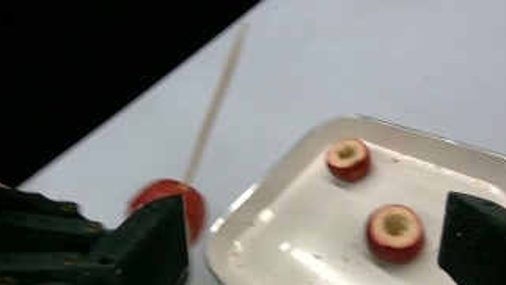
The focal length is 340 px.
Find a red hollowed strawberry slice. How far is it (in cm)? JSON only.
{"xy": [393, 229], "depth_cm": 18.0}
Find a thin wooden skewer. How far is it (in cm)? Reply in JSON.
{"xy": [197, 153], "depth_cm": 33.6}
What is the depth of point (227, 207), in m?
0.268
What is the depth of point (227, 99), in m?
0.385
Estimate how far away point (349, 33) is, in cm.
37.6
